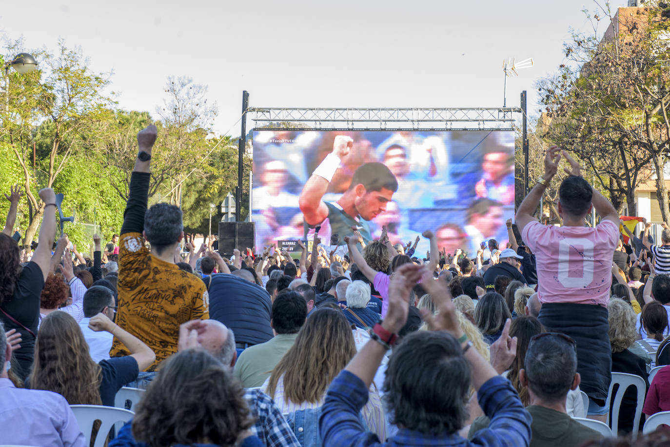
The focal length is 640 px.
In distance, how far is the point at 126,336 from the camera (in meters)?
2.98

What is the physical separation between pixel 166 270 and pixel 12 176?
2131cm

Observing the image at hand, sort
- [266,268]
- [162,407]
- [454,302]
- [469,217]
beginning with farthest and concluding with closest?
1. [469,217]
2. [266,268]
3. [454,302]
4. [162,407]

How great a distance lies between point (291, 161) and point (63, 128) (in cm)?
740

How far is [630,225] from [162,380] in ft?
49.3

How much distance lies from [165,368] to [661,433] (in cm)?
116

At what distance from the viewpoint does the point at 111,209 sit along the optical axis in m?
32.3

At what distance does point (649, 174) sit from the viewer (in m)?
24.6

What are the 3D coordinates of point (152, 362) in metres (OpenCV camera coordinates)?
(-0.91, 0.70, 3.17)

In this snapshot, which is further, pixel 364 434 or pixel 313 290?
pixel 313 290

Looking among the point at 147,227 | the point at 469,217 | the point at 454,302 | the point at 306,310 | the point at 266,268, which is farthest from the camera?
the point at 469,217

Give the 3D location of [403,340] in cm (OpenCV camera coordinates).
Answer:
(18, 30, 165)

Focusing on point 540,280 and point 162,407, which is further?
point 540,280

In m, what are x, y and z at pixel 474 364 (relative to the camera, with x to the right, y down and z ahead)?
(0.38, 0.39, 1.74)

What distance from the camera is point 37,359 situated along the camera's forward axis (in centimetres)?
293

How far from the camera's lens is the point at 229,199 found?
19.8 m

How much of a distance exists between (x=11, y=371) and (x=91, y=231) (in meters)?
27.4

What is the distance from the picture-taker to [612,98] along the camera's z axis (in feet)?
54.9

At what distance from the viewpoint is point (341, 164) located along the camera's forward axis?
22219 mm

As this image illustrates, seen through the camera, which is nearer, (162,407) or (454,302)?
(162,407)

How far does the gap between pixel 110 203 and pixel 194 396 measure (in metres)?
32.7

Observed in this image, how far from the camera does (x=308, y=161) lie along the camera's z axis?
22.2 metres

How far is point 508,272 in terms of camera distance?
7.71m
